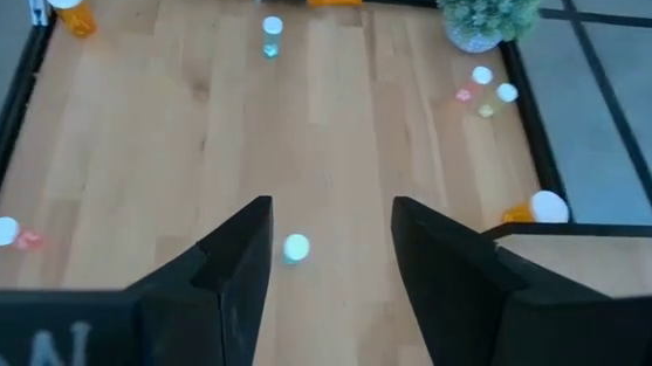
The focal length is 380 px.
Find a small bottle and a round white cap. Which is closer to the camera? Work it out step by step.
Small bottle: at (505, 96), depth ≈ 53.5 cm
Round white cap: at (4, 229), depth ≈ 37.6 cm
Compare the depths: 37.6 < 53.5
Closer: round white cap
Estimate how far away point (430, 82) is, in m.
0.603
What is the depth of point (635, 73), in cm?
190.0
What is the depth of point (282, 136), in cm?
52.9
